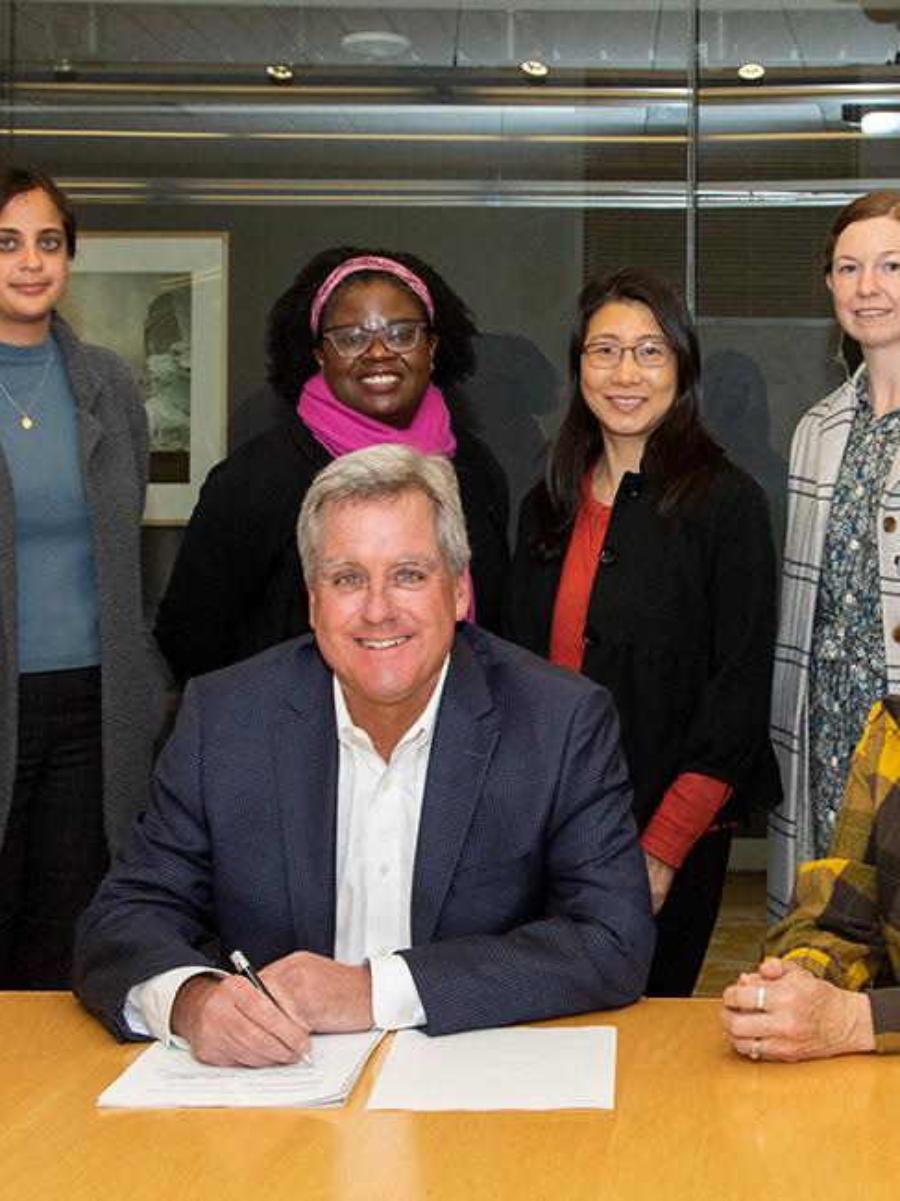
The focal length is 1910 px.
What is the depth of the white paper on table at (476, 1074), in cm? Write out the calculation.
Opposite edges: (378, 1067), (616, 1067)
Physical size ≈ 24.5 cm
Apparent size = 616 − 378 = 238 px
Distance = focal length × physical size / apparent size = 1910 × 24.5 / 238 = 196.6 cm
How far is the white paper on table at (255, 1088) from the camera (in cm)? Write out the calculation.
Opposite edges: (110, 1083), (364, 1069)
Physical size ≈ 25.5 cm
Apparent size = √((364 − 110)² + (1083 − 1069)²) = 254 px
Distance = focal length × physical size / apparent size = 1910 × 25.5 / 254 = 191.8 cm
